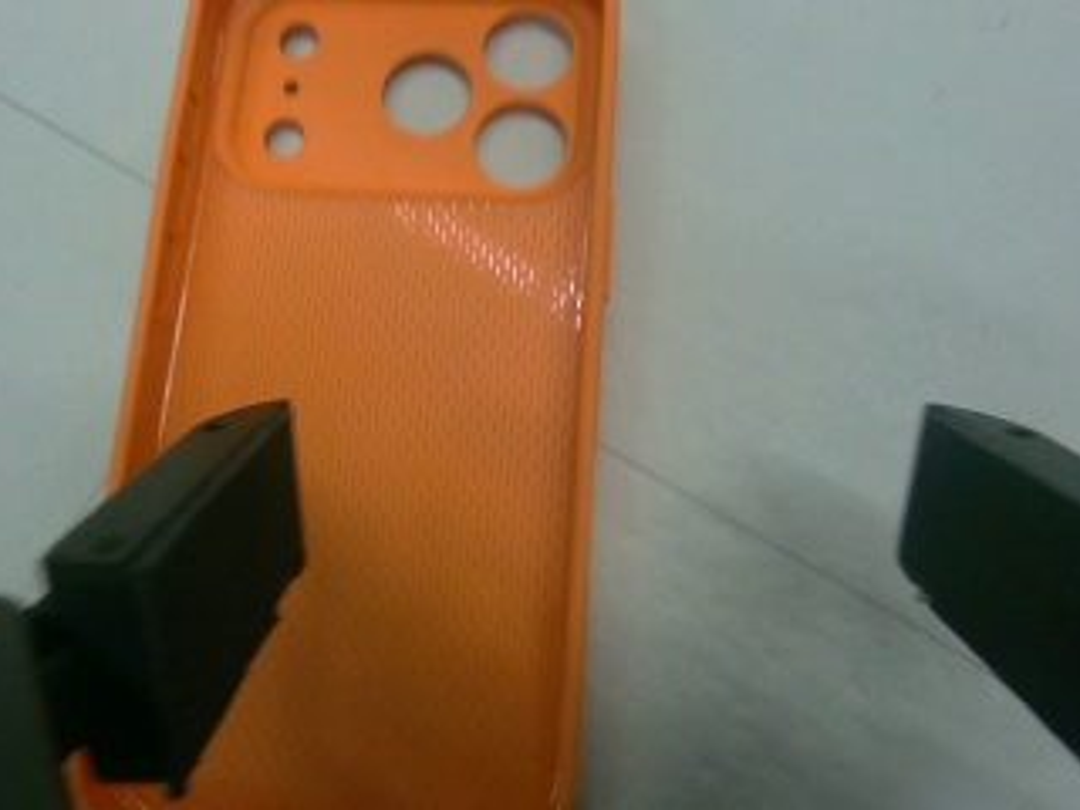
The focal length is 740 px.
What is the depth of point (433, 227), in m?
0.130
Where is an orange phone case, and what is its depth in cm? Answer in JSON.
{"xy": [376, 288], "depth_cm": 12.9}
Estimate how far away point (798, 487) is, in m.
0.121
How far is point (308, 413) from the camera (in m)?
0.125
